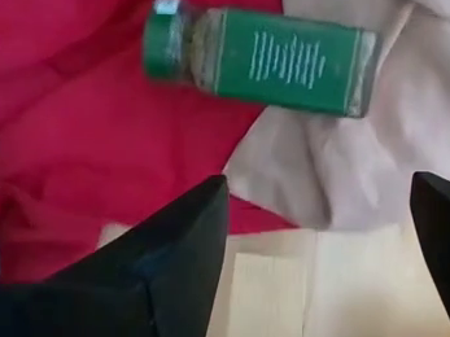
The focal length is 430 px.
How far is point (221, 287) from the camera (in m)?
0.261
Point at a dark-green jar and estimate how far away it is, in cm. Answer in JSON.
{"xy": [262, 56], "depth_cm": 19.4}
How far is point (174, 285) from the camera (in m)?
0.068
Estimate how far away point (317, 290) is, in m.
0.261
